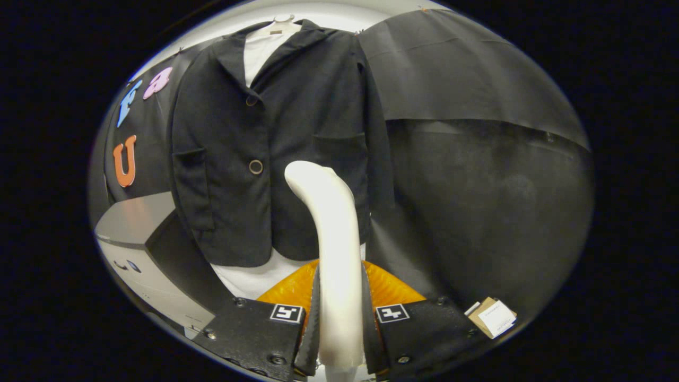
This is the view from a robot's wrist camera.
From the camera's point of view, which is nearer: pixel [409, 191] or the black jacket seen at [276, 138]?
the black jacket seen at [276, 138]
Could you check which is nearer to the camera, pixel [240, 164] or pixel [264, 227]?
pixel [240, 164]
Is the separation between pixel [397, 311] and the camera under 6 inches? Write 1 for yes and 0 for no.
1
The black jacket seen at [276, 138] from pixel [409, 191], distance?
19.1 inches
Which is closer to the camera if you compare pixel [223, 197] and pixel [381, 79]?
pixel [223, 197]
